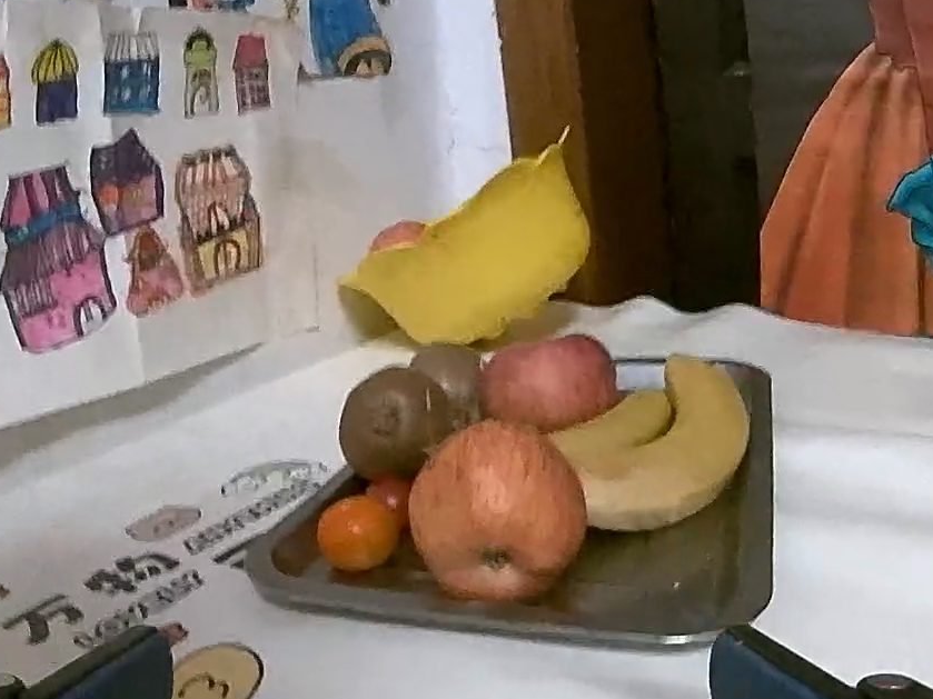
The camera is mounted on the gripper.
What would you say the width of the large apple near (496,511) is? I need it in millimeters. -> The large apple near (496,511) is approximately 62 mm in width.
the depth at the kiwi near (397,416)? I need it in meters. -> The kiwi near (397,416) sits 0.373 m from the camera.
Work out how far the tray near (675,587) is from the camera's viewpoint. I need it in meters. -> The tray near (675,587) has a depth from the camera of 0.302 m.
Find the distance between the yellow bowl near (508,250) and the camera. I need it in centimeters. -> The yellow bowl near (508,250) lies at roughly 58.7 cm from the camera.
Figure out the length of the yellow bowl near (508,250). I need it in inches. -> The overall length of the yellow bowl near (508,250) works out to 6.7 in.
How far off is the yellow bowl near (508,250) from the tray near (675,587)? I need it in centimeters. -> The distance separating the tray near (675,587) and the yellow bowl near (508,250) is roughly 34.4 cm.
